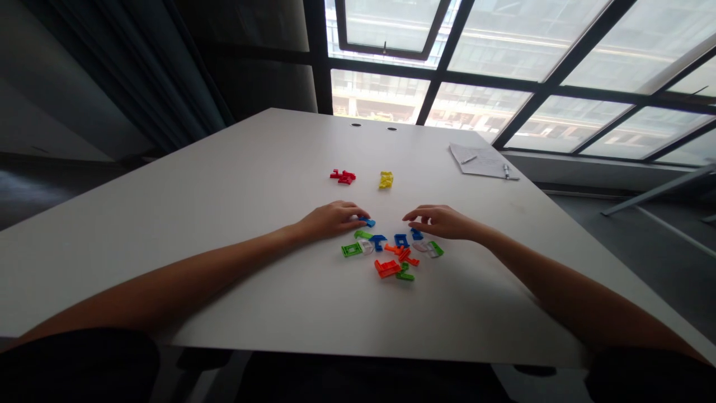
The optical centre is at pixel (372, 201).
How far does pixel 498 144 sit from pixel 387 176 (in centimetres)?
174.9

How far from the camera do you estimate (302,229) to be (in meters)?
0.316

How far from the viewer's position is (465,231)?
30.7 cm

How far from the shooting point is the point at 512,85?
4.132 ft

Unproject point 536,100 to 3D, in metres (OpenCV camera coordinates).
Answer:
(1.265, -1.029, 1.347)

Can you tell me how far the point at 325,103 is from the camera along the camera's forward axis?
4.585 ft

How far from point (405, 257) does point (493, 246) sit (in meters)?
0.153

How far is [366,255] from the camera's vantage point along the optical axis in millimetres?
339

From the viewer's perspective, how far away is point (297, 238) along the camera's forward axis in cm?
31.1

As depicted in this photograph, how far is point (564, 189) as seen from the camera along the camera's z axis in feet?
6.219

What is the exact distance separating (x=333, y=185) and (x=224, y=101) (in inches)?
65.66

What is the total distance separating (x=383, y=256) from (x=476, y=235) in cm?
17.5

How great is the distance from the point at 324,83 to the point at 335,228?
1601 mm

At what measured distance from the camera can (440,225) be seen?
328 mm

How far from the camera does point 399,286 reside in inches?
11.97

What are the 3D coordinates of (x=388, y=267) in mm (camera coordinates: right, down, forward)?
(28, 158, 313)

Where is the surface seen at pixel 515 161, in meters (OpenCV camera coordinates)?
(1.306, -0.488, 1.598)
